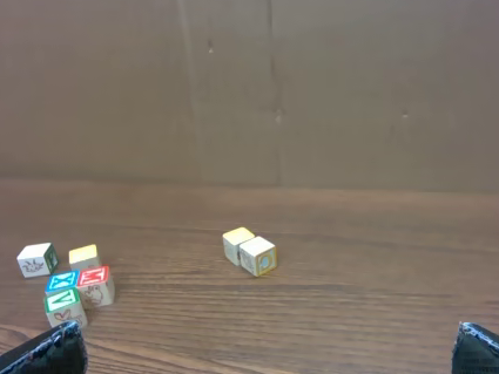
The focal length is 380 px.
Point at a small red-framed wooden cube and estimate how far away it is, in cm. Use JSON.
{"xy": [96, 289], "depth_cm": 39.1}
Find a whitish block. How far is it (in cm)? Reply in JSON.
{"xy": [258, 253], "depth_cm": 41.7}
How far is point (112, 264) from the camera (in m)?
0.476
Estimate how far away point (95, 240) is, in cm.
53.4
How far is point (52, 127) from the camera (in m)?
0.752
